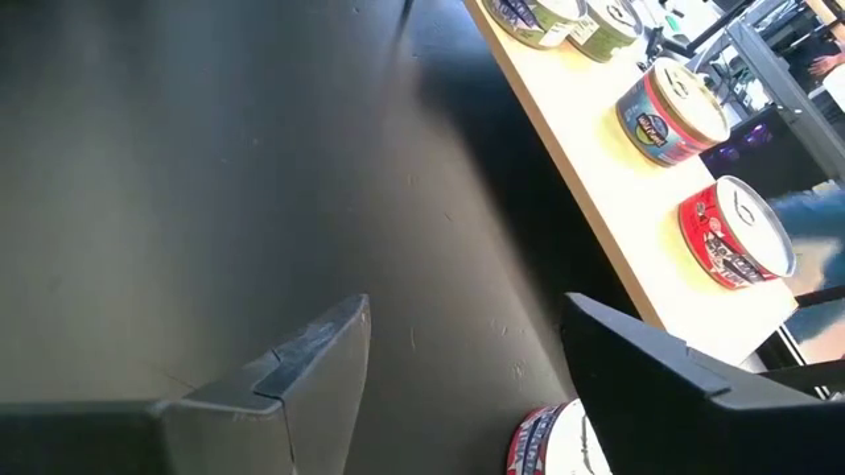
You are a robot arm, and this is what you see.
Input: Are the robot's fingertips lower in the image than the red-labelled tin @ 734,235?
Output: Yes
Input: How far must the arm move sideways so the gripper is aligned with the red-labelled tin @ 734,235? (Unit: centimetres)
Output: Right by 20.2 cm
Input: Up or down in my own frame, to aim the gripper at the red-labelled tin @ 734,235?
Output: Down
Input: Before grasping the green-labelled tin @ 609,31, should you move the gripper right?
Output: Yes
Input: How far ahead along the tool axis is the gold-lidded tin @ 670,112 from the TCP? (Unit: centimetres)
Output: 24.7 cm
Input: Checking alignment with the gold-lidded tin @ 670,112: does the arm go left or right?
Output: Right
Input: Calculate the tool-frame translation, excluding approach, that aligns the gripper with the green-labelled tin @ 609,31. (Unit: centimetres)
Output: Right by 14.1 cm, up by 9.4 cm
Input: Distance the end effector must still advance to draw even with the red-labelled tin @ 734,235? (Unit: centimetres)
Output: 18.6 cm
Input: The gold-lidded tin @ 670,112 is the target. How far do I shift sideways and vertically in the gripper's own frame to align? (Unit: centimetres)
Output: Right by 17.2 cm, up by 3.1 cm
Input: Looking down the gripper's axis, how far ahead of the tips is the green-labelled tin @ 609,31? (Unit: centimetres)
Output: 31.1 cm
